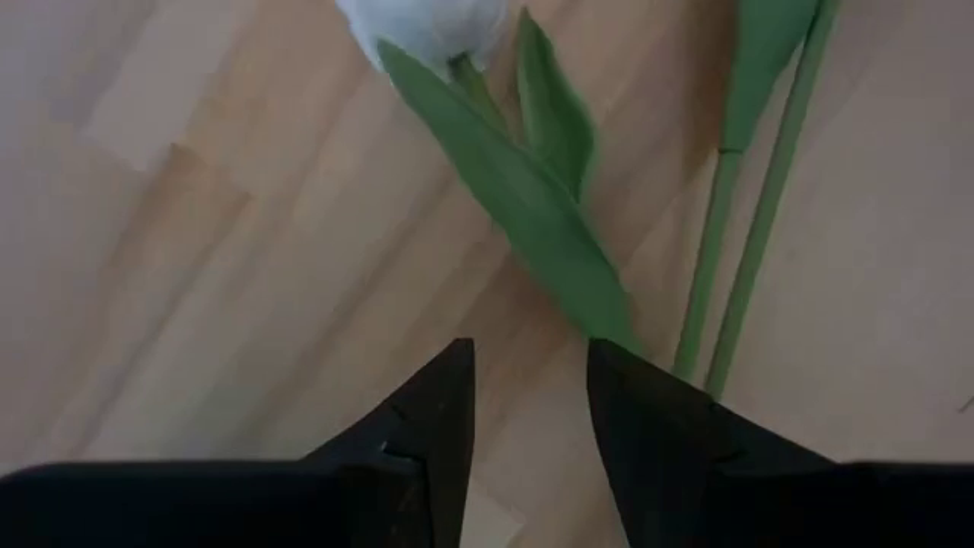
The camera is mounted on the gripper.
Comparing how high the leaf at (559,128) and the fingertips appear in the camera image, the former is higher.
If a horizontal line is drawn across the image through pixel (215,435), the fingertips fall above it.
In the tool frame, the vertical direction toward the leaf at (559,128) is up.
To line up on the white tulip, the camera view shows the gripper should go up.
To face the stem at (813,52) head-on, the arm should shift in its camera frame up.
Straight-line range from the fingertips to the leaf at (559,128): 2.3 inches.
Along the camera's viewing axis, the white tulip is 4.8 inches out.
